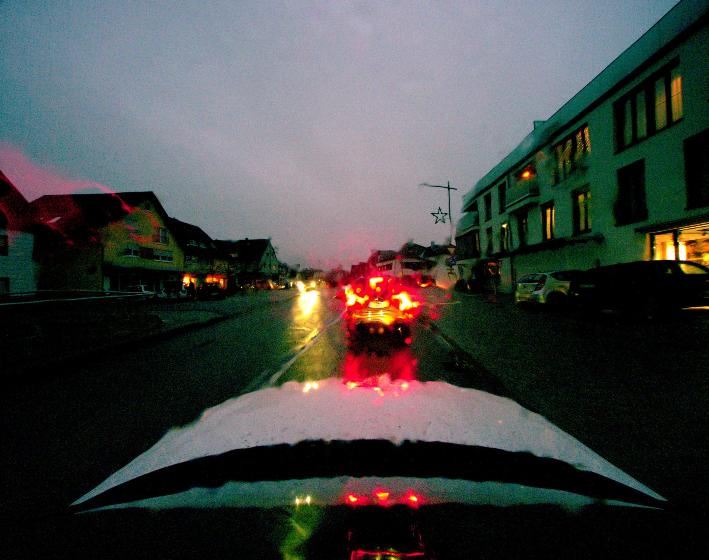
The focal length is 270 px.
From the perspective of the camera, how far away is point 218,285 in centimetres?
2093

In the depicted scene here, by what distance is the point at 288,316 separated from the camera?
36.8ft

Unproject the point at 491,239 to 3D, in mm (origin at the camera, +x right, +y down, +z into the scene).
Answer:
(11795, -3468, 23748)

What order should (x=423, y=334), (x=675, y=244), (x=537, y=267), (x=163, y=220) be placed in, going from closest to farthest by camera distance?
(x=423, y=334)
(x=675, y=244)
(x=537, y=267)
(x=163, y=220)

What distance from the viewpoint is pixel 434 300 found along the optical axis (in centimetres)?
1678

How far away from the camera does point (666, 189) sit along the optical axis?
9.93m

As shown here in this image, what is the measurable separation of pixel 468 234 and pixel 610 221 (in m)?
14.9

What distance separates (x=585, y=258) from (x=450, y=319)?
965 centimetres

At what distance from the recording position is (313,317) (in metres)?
11.0

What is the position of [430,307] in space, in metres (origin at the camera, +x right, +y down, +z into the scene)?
(3.42, 1.38, 12.79)

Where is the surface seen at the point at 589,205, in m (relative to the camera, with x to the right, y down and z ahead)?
(11.73, -3.68, 13.50)

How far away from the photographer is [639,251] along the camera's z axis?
10.9 meters

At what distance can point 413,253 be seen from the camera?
2695 inches

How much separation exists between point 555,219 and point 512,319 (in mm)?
10865

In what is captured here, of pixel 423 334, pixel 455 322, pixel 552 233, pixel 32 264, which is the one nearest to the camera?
pixel 423 334

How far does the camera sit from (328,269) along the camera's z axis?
887 inches

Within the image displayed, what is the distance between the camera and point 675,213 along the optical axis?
31.7 ft

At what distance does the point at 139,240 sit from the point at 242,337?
32812 millimetres

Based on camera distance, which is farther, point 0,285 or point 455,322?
point 0,285

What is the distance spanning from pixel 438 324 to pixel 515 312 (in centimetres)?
338

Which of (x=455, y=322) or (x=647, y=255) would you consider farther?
(x=647, y=255)

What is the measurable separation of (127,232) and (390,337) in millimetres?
35090

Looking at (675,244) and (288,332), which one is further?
(675,244)
